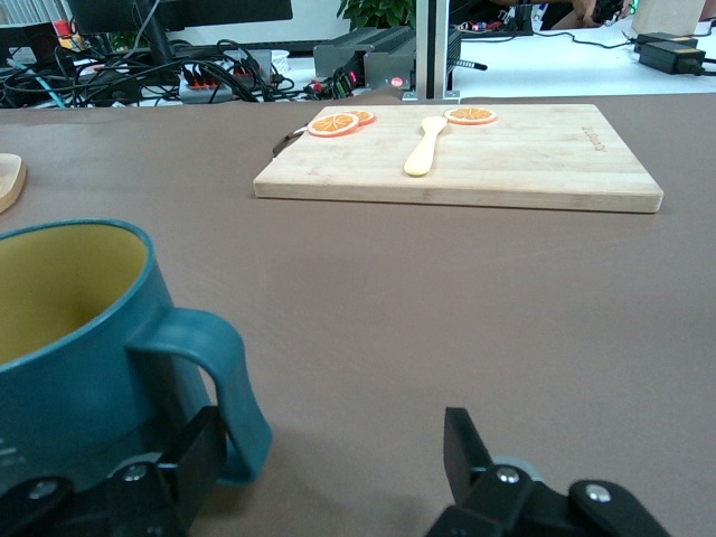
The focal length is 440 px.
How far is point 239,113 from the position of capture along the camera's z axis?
0.634 m

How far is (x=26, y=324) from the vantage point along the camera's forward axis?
16.6 centimetres

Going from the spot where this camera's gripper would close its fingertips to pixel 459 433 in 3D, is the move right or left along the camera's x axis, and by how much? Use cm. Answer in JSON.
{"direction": "right", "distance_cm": 4.0}

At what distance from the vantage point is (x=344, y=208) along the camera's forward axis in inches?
14.40

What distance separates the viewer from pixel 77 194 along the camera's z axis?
0.432 m

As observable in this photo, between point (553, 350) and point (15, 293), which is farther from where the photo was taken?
point (553, 350)

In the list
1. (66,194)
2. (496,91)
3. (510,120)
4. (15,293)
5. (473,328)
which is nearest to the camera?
(15,293)

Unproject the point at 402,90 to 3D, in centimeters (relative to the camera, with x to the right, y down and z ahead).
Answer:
(6.6, -29.7, 70.1)

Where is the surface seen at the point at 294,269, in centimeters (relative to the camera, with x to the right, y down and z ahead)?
(-4.6, -0.3, 29.8)

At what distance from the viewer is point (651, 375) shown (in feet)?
0.672

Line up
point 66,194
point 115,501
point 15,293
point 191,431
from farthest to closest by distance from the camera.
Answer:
point 66,194
point 15,293
point 191,431
point 115,501

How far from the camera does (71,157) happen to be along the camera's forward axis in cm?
52.7

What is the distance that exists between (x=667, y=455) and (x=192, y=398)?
186 mm

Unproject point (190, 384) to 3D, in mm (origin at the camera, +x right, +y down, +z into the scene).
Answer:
(-60, 39, 151)

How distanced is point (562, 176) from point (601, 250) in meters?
0.088

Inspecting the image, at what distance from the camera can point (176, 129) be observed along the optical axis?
1.939 feet

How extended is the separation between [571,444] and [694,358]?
8.8 centimetres

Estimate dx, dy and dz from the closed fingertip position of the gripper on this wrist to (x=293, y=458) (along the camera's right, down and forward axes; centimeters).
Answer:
(-1.8, 1.6, 1.9)

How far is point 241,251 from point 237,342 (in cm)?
19.8

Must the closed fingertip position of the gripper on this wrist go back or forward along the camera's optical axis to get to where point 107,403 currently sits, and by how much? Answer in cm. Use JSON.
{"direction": "back", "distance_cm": 4.2}

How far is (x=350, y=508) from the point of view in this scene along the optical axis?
164mm

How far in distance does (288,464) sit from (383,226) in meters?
0.200

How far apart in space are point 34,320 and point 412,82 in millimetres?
639

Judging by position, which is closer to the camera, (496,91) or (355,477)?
(355,477)

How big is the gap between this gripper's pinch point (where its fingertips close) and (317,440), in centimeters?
2.9

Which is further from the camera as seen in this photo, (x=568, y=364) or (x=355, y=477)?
(x=568, y=364)

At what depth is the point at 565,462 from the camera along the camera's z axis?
0.173 metres
